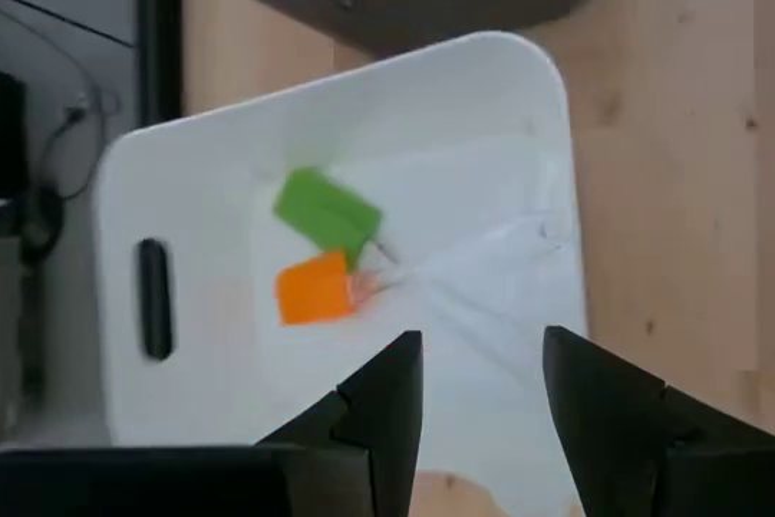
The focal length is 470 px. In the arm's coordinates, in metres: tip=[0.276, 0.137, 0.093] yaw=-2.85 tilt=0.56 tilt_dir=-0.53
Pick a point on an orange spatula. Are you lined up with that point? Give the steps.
Orange spatula: pixel (315, 292)
Spot straight below the gripper: (555, 317)
Gap right in the picture ≈ -0.125 m
Gap up in the picture ≈ 0.011 m
Picture right, in the arm's axes = (cos(yaw), sin(yaw)) = (cos(-2.85), sin(-2.85)) = (-0.958, -0.287)
Picture up, in the arm's axes = (-sin(yaw), cos(yaw)) = (0.287, -0.958)
Move = gap right × picture right + gap up × picture up = -0.125 × (-0.958, -0.287) + 0.011 × (0.287, -0.958) = (0.123, 0.025) m
Target = tip + move = (0.276, 0.137) + (0.123, 0.025) = (0.399, 0.162) m
Length of the move = √(0.123² + 0.025²) = 0.126 m
Lined up (within 0.02 m)? 0.126 ≥ 0.02, so no
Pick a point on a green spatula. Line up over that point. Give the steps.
Green spatula: pixel (326, 216)
Spot straight below the gripper: (555, 317)
Gap right in the picture ≈ -0.119 m
Gap up in the picture ≈ 0.052 m
Picture right, in the arm's axes = (cos(yaw), sin(yaw)) = (cos(-2.85), sin(-2.85)) = (-0.958, -0.287)
Picture up, in the arm's axes = (-sin(yaw), cos(yaw)) = (0.287, -0.958)
Move = gap right × picture right + gap up × picture up = -0.119 × (-0.958, -0.287) + 0.052 × (0.287, -0.958) = (0.129, -0.016) m
Target = tip + move = (0.276, 0.137) + (0.129, -0.016) = (0.405, 0.121) m
Length of the move = √(0.129² + (-0.016)²) = 0.130 m
Already lined up (within 0.02 m)? 0.130 ≥ 0.02, so no
